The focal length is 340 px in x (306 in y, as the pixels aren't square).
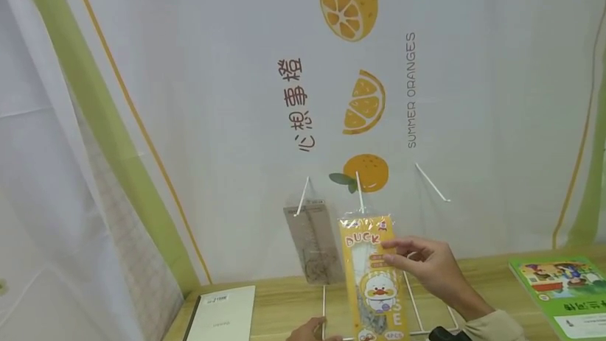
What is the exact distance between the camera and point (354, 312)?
506mm

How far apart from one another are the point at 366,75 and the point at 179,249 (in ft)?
1.84

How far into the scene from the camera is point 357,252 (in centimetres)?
51.3

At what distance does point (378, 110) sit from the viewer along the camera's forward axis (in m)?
0.65

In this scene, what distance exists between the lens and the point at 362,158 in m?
0.71

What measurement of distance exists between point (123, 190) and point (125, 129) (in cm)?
13.6

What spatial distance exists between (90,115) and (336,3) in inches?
17.64

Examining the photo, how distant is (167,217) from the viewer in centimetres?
71.4

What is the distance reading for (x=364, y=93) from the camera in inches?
25.12

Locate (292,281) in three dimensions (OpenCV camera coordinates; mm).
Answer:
(-26, 307, 842)

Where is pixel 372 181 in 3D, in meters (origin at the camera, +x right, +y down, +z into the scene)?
(0.151, 0.026, 0.734)

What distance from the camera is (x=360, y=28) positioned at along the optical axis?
582 millimetres

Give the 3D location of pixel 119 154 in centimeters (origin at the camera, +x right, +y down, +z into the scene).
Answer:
(-32.0, -3.1, 62.1)

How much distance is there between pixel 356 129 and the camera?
67.4cm

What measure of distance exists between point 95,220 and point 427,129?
629 mm

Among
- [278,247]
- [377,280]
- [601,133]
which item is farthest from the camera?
[278,247]

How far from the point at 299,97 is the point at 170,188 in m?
0.32

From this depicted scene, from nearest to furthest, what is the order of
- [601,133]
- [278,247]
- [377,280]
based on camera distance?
[377,280] → [601,133] → [278,247]

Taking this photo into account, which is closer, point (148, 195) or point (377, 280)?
point (377, 280)

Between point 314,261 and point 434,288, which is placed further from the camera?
point 314,261

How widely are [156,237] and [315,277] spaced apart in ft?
1.14

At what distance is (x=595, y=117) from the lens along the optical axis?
0.60 metres

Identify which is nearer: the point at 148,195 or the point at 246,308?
the point at 148,195
